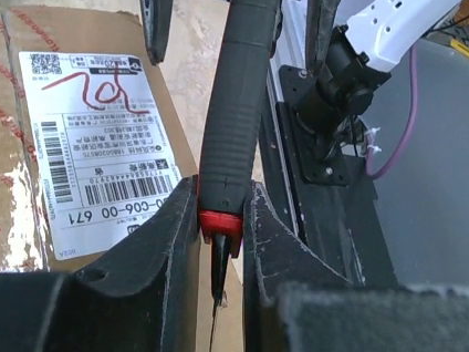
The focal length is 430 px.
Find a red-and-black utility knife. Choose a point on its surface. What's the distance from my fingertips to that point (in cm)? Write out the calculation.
Where the fingertips would meet: pixel (223, 187), depth ~ 14.8 cm
Red-and-black utility knife: pixel (256, 1), depth ~ 14.6 cm
Ahead = object depth - fingertip depth = 14.6 - 14.8 = -0.2 cm
Right of the fingertips ~ 1.1 cm
Down from the fingertips ~ -6.3 cm
Straight-line distance = sqrt(ahead**2 + right**2 + down**2) = sqrt((-0.2)**2 + 1.1**2 + (-6.3)**2) = 6.4 cm
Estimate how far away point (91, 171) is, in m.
0.229
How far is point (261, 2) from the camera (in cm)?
14.6
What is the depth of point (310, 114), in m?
0.576
